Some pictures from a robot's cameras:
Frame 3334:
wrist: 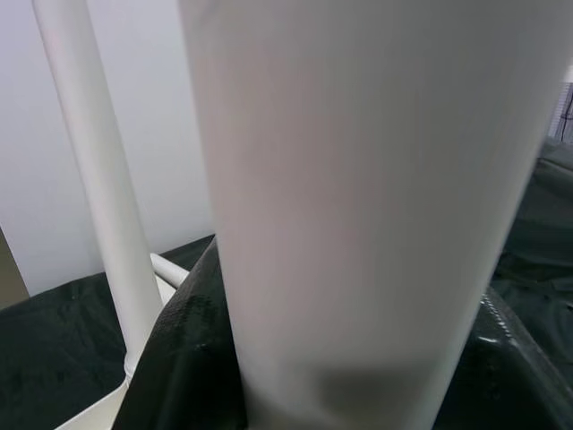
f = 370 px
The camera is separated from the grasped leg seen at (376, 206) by 1.9 inches.
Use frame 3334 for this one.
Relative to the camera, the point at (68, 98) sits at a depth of 8.3 inches.
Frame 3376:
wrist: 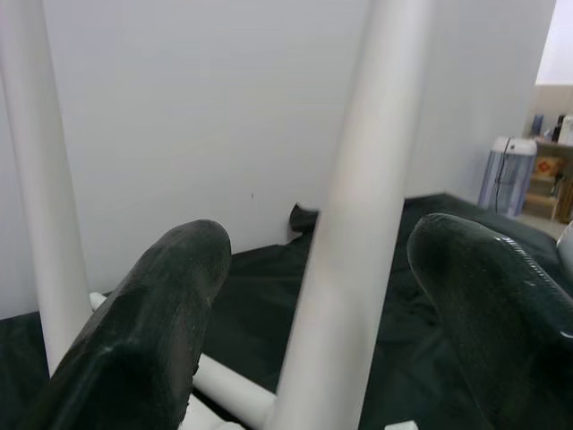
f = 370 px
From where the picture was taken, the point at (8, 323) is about 17.6 inches away.
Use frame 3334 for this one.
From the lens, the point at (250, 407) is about 2.5 inches away.
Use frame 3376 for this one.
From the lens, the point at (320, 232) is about 4.8 inches away.
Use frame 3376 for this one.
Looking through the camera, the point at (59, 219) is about 8.3 inches away.
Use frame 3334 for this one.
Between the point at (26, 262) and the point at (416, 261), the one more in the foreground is the point at (416, 261).
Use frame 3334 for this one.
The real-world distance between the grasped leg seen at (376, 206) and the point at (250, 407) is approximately 1.7 inches.
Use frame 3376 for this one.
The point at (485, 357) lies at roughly 2.7 inches from the camera.
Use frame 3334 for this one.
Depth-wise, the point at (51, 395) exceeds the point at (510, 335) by 11.6 inches.
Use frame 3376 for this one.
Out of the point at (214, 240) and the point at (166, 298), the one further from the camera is the point at (214, 240).
